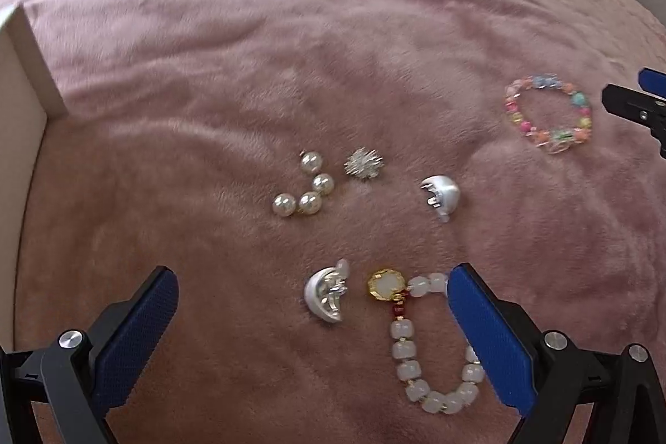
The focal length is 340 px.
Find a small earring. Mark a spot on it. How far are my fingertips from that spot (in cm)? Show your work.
Where the fingertips would meet: pixel (309, 263), depth: about 13.1 cm
Small earring: pixel (323, 291), depth: about 15.2 cm
Forward = object depth - fingertip depth = 15.2 - 13.1 = 2.1 cm
Right of the fingertips: about 0.6 cm
Down from the fingertips: about 1.9 cm
Distance = sqrt(forward^2 + right^2 + down^2) = sqrt(2.1^2 + 0.6^2 + 1.9^2) = 2.9 cm
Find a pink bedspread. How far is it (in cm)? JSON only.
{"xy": [217, 36], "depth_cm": 25.9}
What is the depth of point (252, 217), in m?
0.17
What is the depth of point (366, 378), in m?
0.13
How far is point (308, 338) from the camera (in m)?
0.14
